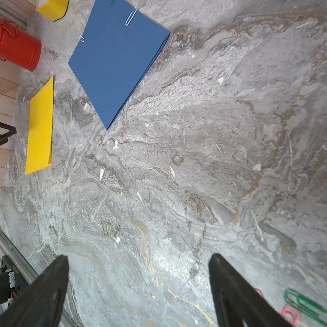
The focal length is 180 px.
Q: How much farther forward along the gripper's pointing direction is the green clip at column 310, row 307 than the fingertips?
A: About 0.4 inches along the axis.
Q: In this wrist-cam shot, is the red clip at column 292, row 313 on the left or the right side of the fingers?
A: Right, I think.
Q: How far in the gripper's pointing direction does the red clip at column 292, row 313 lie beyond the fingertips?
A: 0.4 inches.
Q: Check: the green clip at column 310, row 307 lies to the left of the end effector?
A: No.
